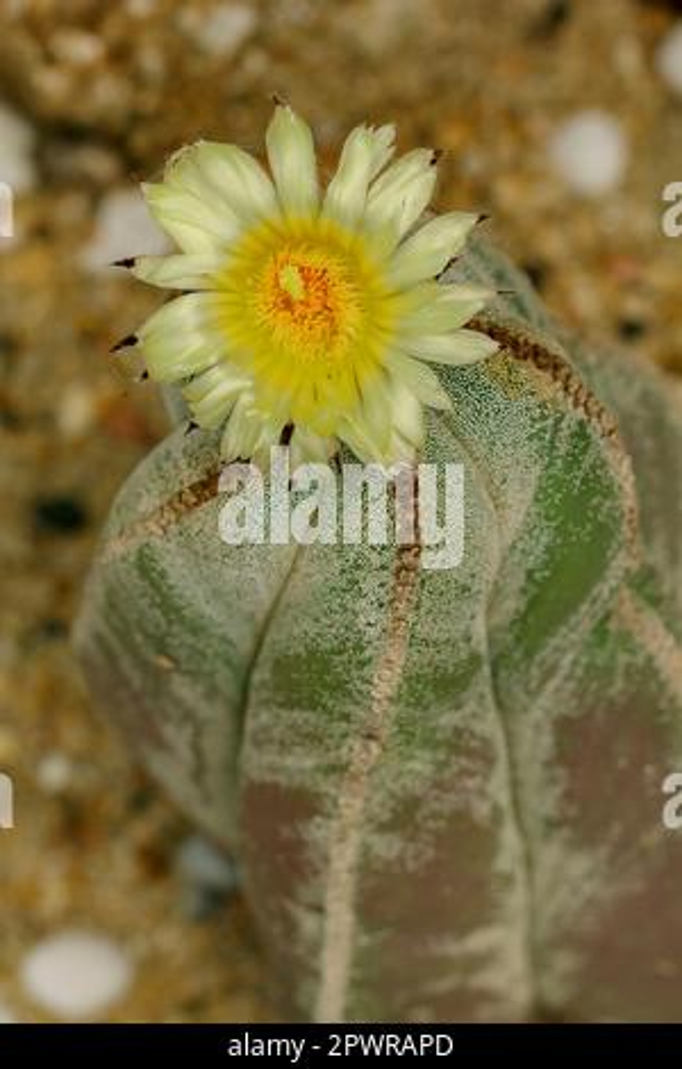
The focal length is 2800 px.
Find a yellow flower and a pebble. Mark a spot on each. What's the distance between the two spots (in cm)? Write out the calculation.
Yellow flower: pixel (310, 296), depth ≈ 36.6 cm
Pebble: pixel (76, 974), depth ≈ 57.4 cm
Gap in the image plane ≈ 13.1 cm
Depth gap = 57.4 - 36.6 = 20.8 cm
Distance = √(gap in the image plane² + depth gap²) = √(13.1² + 20.8²) = 24.6 cm
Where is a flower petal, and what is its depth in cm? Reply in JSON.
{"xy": [292, 162], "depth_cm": 37.7}
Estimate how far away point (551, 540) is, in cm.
42.1
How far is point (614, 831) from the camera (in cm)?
48.5
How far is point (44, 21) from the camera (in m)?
0.65
